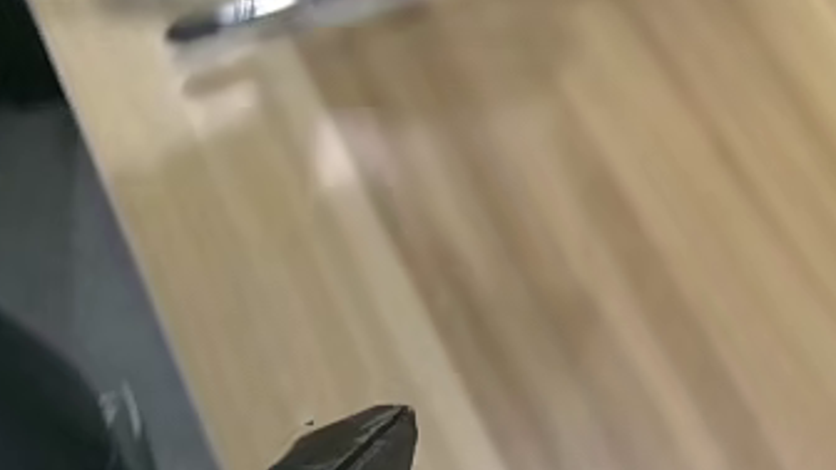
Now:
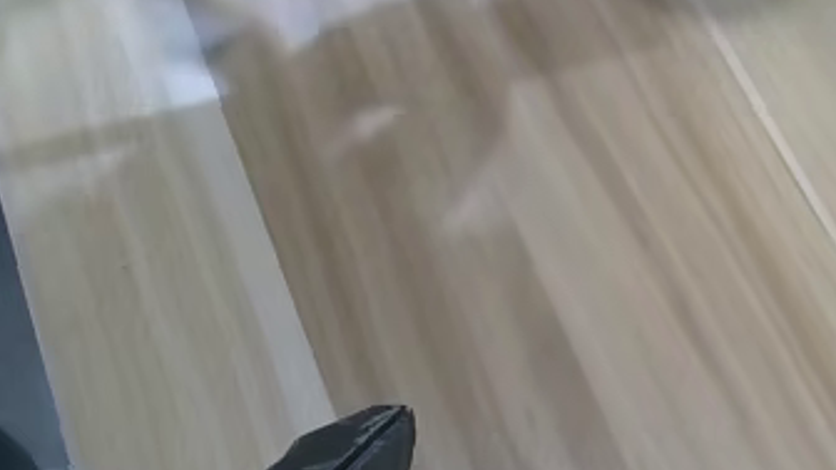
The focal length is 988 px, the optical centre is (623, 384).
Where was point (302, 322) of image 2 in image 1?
[369, 191]
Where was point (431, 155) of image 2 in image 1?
[475, 26]
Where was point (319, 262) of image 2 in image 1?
[379, 134]
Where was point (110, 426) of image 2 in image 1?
[200, 297]
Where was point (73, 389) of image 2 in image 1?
[160, 265]
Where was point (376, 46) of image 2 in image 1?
out of view
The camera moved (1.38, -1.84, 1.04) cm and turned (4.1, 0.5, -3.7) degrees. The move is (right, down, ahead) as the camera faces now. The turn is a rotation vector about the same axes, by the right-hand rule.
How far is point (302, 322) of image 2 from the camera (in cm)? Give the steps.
In image 1: (369, 191)
Lens distortion: small
Without the rotation = (369, 191) rotated by (-4.1, -0.5, 3.7) degrees = (373, 247)
Parallax in y = 247 - 322 = -75 px
Pixels from centre = 247 - 384 = -137 px
Depth = (focal length × move down - pixels from centre × move ahead) / parallax = (988 × (-1.84) - (-137) × 1.04) / (-75) = (-1817.92 - (-142.48)) / (-75) = -1675.44 / (-75) = 22.3 cm
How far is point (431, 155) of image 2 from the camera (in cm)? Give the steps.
In image 1: (475, 26)
Lens distortion: small
Without the rotation = (475, 26) rotated by (-4.1, -0.5, 3.7) degrees = (490, 95)
Parallax in y = 95 - 155 = -60 px
Pixels from centre = 95 - 384 = -289 px
Depth = (focal length × move down - pixels from centre × move ahead) / parallax = (988 × (-1.84) - (-289) × 1.04) / (-60) = (-1817.92 - (-300.56)) / (-60) = -1517.36 / (-60) = 25.3 cm
